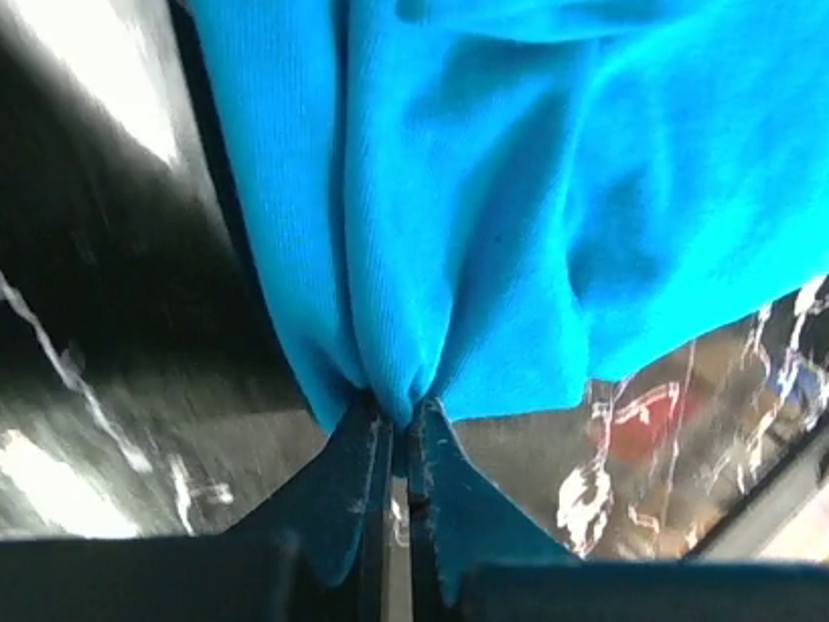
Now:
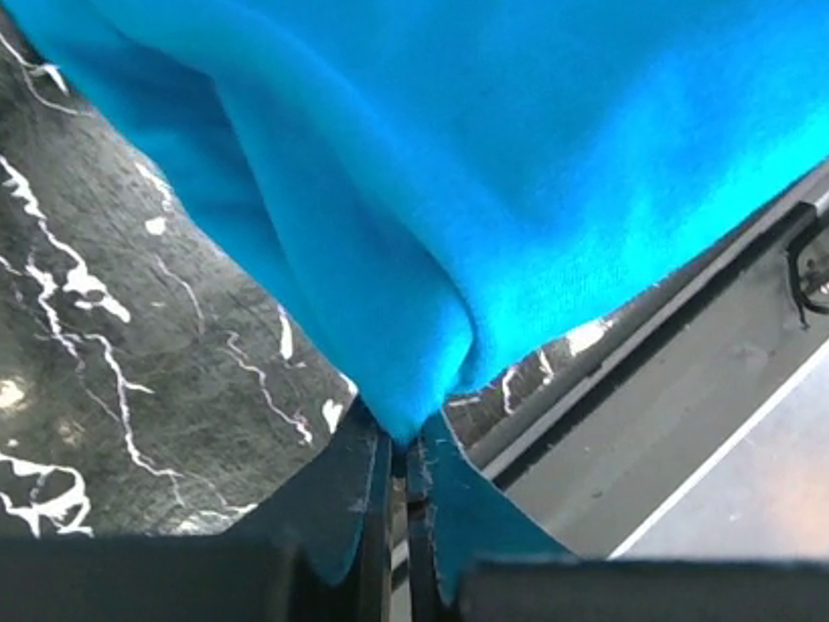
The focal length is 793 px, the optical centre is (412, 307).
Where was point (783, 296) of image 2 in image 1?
[815, 466]
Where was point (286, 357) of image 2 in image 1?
out of view
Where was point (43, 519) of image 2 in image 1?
out of view
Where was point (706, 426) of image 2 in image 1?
hidden
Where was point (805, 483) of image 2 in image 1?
hidden
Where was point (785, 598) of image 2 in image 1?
on the gripper
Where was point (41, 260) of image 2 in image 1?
out of view
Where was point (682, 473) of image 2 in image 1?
hidden
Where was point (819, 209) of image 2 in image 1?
out of view
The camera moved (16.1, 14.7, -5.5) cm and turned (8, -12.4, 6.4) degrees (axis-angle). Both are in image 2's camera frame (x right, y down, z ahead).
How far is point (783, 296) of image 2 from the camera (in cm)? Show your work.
Same point in image 1: (815, 466)
Lens distortion: small
With the camera's turn undone = (815, 466) rotated by (-8, 12.4, -6.4) degrees = (1111, 554)
Parallax in x = 1111 - 783 = 328 px
Pixels from centre = 1111 - 412 = 699 px
Depth = (focal length * move right - pixels from centre * move ahead) / parallax = (793 * 16.1 - 699 * (-5.5)) / 328 = (12767.3 - (-3844.5)) / 328 = 16611.8 / 328 = 50.6 cm
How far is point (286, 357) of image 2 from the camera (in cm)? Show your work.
Same point in image 1: out of view, so can't triangulate
Estimated depth ≈ 32.5 cm
